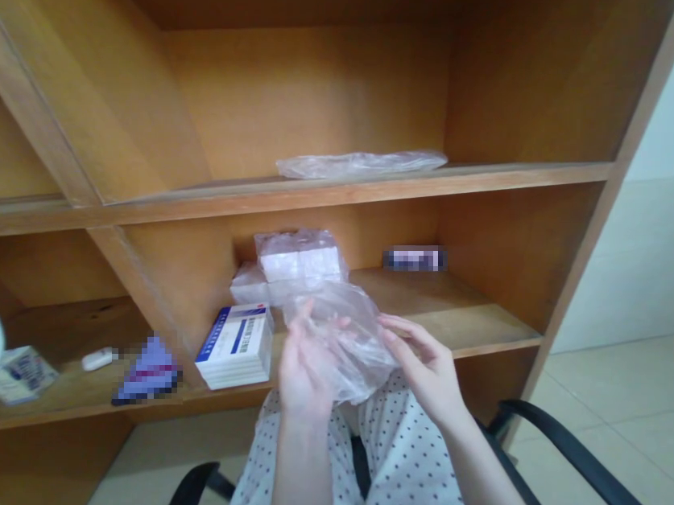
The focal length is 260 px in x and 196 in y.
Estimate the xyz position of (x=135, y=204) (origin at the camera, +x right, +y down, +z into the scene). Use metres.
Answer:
(-0.177, -0.057, 0.227)

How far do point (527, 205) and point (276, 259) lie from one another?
43.2cm

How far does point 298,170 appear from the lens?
0.343 metres

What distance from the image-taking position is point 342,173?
352 mm

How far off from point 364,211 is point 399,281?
0.244 m

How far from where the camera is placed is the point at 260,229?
0.614 metres

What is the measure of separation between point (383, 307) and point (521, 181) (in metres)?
0.382

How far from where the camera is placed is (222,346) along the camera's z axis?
0.367 metres

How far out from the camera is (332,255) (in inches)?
20.36

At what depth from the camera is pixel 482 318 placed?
474mm

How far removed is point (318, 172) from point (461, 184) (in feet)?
0.586

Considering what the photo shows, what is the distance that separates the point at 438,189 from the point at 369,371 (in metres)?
0.270

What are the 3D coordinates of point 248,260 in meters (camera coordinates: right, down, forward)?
(-0.215, 0.024, 0.636)

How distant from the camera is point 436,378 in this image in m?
0.256

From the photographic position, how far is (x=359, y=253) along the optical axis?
0.696 meters

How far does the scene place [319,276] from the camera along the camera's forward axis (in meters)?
0.538

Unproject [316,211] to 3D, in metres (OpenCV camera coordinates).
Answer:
(-0.051, -0.132, 0.630)

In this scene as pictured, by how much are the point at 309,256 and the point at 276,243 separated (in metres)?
0.076
